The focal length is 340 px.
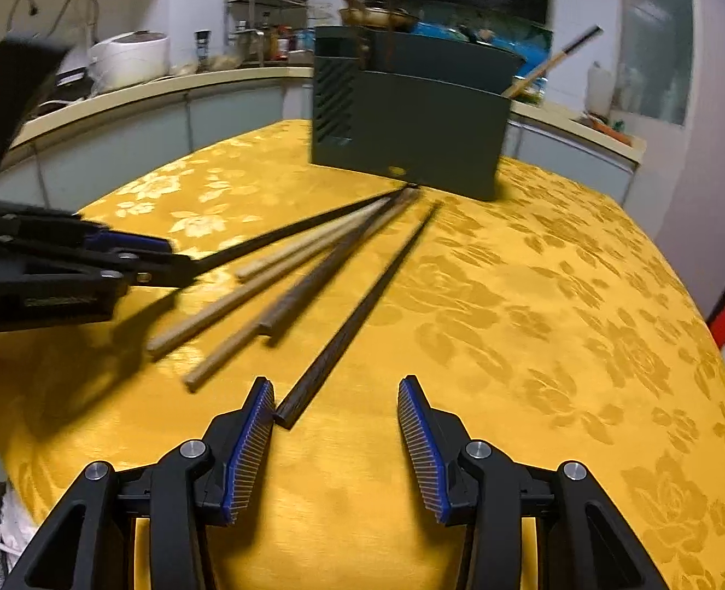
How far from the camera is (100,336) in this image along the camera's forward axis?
0.439ft

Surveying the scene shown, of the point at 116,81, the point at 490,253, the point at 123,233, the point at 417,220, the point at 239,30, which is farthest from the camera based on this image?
the point at 239,30

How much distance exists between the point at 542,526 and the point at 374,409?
0.258 ft

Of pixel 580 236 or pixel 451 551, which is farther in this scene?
pixel 580 236

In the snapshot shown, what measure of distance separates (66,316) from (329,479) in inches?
4.13

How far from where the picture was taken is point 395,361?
147 millimetres

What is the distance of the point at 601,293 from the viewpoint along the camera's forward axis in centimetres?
21.7

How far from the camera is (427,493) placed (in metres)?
0.076

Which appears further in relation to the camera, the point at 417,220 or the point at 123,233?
the point at 417,220

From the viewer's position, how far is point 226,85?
774 mm

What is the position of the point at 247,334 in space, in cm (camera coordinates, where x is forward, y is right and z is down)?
(14.6, -5.2, 1.8)

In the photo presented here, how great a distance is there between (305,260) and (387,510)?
0.482 feet

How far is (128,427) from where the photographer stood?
3.97 inches

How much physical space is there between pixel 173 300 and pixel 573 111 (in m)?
1.590

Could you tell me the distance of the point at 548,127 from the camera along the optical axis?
2.522 feet

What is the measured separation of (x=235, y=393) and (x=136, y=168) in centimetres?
77.3

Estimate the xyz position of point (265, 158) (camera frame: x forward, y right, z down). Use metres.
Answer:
(0.371, -0.114, -0.165)

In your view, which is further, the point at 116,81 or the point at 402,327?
the point at 116,81

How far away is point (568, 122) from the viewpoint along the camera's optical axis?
730 millimetres

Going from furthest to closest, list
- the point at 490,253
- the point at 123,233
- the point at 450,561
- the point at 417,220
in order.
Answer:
the point at 417,220 > the point at 490,253 > the point at 123,233 > the point at 450,561

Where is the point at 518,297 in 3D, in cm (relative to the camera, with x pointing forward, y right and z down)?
(19.7, 9.9, 0.1)

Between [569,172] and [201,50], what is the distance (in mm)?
1300

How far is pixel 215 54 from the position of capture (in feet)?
3.357
